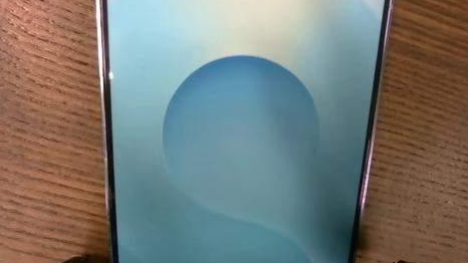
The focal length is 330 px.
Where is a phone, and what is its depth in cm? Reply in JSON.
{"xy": [241, 59], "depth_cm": 8.3}
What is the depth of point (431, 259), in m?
0.110
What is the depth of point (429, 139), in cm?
9.9
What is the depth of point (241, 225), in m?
0.092
